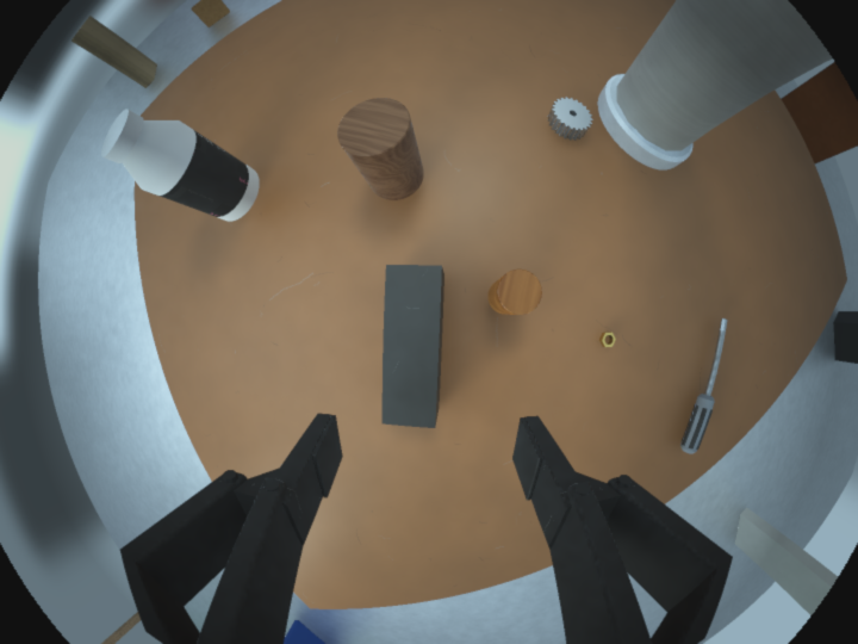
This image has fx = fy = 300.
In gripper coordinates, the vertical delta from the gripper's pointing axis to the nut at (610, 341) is 1.6cm up.
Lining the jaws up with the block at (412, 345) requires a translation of 0.8cm left and 2.3cm up.
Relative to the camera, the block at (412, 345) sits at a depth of 15.6cm.
